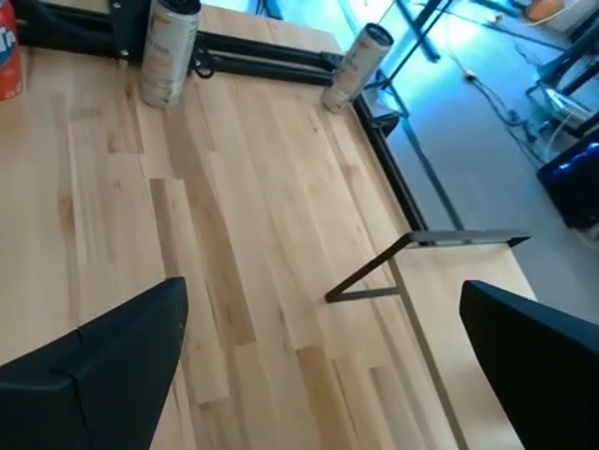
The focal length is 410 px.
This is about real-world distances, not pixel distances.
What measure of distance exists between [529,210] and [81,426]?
113.78 inches

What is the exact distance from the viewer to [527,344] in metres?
0.08

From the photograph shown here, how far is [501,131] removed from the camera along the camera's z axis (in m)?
2.94

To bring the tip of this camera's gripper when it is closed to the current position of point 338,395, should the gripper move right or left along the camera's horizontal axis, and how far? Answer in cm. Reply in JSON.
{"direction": "right", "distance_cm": 3.7}

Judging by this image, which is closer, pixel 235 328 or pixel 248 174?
pixel 235 328

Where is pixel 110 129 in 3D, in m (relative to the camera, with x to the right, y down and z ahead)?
(-0.250, -0.126, 0.532)

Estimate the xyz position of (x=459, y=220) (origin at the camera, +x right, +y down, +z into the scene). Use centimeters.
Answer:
(86.2, -2.3, 217.8)

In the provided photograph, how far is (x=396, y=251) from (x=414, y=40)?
3110 millimetres

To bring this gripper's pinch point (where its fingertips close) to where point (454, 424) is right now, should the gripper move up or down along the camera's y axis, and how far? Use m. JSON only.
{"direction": "down", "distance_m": 0.158}

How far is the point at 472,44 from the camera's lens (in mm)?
3614

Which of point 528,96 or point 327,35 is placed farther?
point 528,96

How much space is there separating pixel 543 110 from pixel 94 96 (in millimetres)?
3811

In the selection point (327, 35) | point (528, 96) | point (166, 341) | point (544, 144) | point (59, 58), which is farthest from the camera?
point (528, 96)

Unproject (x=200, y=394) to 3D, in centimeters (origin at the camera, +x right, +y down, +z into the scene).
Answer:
(-10.2, 17.4, 41.4)

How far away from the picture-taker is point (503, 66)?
11.853 feet

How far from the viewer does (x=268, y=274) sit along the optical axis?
52.2 centimetres

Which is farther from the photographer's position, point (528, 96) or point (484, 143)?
point (528, 96)

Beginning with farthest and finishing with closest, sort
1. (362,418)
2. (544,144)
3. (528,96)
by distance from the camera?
(528,96) → (544,144) → (362,418)

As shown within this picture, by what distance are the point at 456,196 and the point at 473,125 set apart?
827 millimetres

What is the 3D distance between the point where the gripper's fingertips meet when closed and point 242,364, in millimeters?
372

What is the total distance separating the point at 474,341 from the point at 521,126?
11.684ft

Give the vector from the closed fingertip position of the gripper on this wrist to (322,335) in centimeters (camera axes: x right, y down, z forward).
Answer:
(1.9, 12.0, 40.0)

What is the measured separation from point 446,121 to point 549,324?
112.42 inches

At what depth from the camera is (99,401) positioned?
65mm

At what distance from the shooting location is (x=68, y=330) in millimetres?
392

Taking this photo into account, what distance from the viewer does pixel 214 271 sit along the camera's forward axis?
49.0 centimetres

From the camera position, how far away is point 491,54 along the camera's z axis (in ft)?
12.02
